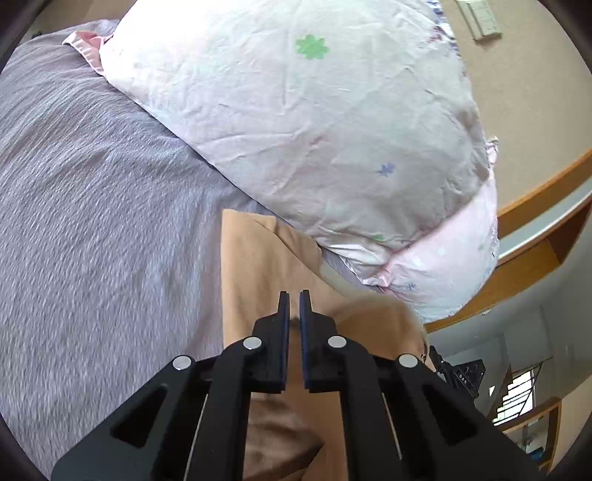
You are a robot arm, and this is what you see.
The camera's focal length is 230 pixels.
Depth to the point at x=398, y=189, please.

23 cm

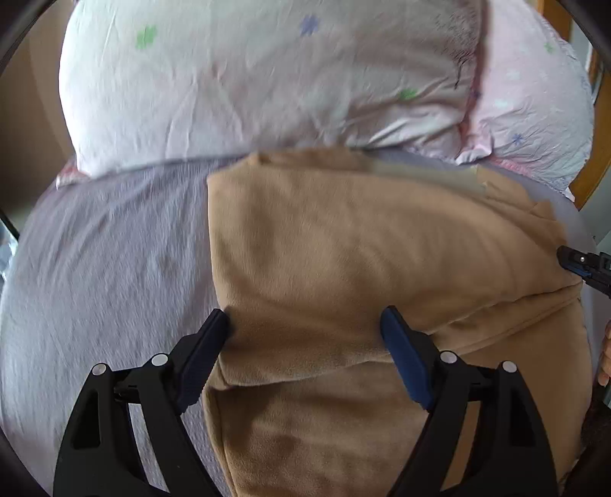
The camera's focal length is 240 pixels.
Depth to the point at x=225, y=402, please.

9 cm

